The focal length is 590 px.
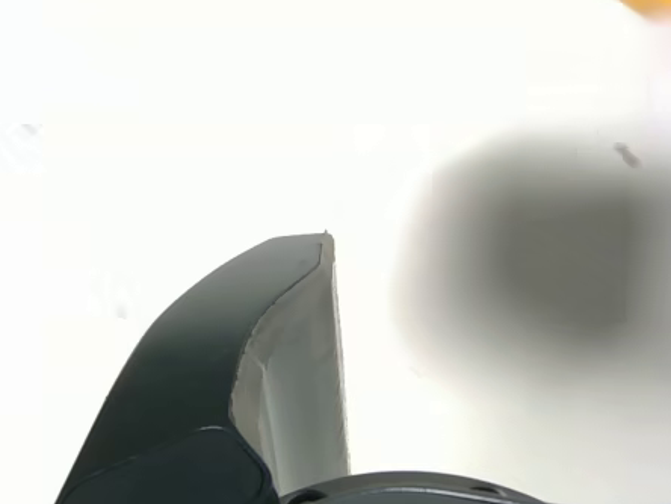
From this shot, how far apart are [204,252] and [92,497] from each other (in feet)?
0.782

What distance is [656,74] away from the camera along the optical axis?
228 mm

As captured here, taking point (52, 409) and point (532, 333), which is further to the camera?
point (52, 409)

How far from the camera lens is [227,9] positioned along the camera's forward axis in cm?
26.0

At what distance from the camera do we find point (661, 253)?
0.248m

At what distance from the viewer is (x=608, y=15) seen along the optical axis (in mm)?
226

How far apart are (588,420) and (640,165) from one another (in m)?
0.122

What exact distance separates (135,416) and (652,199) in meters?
0.231

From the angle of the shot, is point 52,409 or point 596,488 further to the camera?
point 52,409

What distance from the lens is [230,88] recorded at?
10.63 inches

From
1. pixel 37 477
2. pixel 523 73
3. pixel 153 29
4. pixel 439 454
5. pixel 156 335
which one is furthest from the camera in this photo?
pixel 37 477

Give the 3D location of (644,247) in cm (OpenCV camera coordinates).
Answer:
(13.0, -0.2, 24.9)

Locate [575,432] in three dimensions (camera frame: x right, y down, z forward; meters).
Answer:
(0.117, 0.088, 0.283)

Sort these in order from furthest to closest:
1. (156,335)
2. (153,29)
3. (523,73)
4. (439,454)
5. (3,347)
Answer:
(3,347) > (439,454) > (153,29) > (523,73) > (156,335)

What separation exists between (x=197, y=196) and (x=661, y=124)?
0.669ft

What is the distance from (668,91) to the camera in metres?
0.229

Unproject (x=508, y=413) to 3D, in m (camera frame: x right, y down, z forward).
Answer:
(0.086, 0.080, 0.288)

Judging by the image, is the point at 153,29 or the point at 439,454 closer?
the point at 153,29

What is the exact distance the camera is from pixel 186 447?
2.80 inches

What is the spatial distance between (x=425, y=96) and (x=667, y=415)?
183 millimetres

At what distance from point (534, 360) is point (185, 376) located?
0.228 meters

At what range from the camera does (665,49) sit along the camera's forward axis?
0.225 metres

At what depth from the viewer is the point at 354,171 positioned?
26.8 cm
